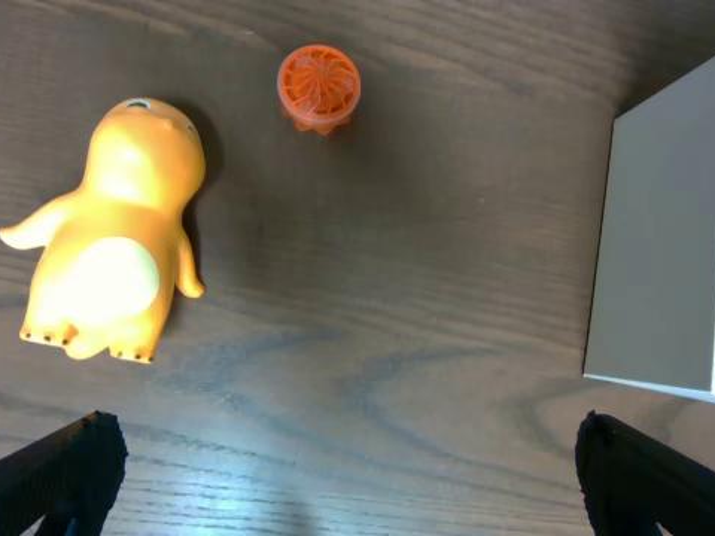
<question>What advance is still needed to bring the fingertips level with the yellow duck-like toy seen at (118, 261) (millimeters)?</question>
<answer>approx. 138 mm</answer>
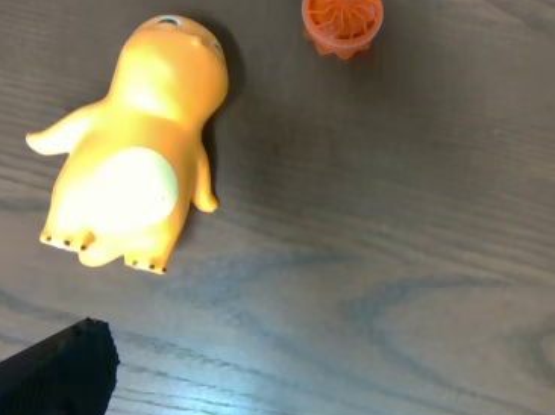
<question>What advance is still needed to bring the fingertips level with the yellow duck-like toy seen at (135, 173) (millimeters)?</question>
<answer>approx. 144 mm</answer>
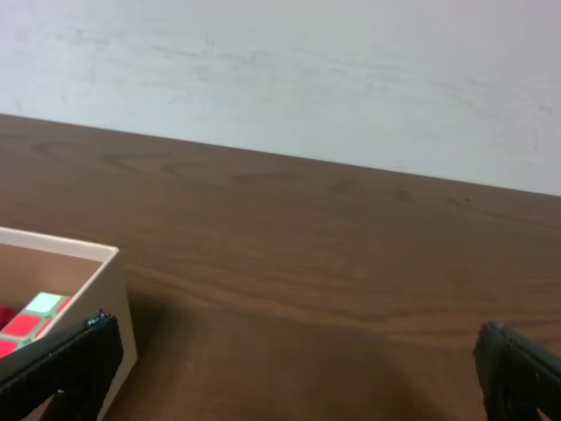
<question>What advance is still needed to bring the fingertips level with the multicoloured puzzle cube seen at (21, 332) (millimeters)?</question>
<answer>approx. 91 mm</answer>
